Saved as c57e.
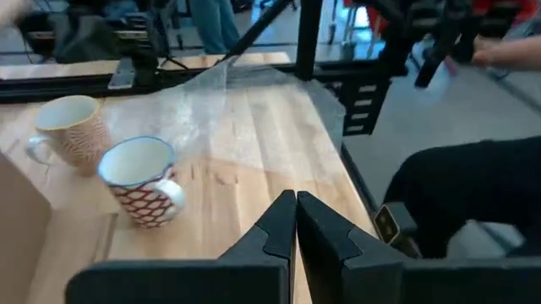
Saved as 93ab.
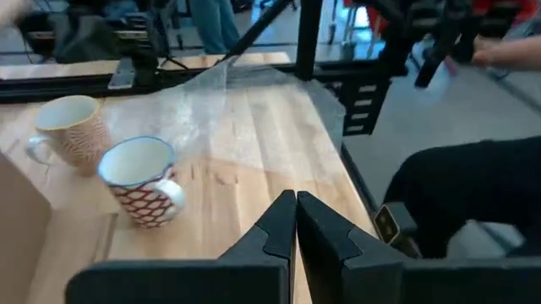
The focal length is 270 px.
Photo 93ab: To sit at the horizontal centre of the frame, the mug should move right.
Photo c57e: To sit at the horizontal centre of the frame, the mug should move right.
